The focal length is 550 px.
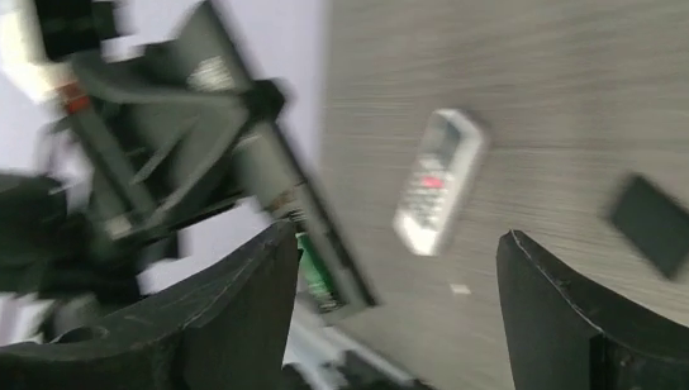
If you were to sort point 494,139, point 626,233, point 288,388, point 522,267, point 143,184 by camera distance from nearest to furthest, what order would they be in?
point 522,267 → point 143,184 → point 626,233 → point 494,139 → point 288,388

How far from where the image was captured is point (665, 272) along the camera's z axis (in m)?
0.301

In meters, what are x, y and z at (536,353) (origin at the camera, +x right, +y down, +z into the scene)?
(0.036, 0.030, 0.100)

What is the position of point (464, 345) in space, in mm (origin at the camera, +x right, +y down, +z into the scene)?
(103, 128, 461)

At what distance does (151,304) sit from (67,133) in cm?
22.7

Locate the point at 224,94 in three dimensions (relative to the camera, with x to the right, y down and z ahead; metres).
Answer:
(-0.048, -0.042, 0.232)

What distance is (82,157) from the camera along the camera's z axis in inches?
11.29

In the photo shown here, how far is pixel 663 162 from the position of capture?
0.304 m

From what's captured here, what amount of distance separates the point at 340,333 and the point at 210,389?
1.922 ft

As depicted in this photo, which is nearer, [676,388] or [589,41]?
[676,388]

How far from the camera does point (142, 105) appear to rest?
0.271 metres

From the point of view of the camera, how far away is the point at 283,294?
134 mm

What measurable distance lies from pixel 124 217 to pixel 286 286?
0.536 ft

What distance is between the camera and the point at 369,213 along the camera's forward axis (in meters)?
0.602

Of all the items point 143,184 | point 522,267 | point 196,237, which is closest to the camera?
point 522,267

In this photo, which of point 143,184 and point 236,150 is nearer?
point 236,150

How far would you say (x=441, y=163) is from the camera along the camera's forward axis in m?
0.469

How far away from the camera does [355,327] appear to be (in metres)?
0.626

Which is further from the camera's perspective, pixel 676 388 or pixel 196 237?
pixel 196 237

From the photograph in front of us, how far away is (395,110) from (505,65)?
6.17 inches

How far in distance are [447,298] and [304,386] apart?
0.515ft

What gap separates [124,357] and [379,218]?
52.5cm

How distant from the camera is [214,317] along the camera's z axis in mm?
88
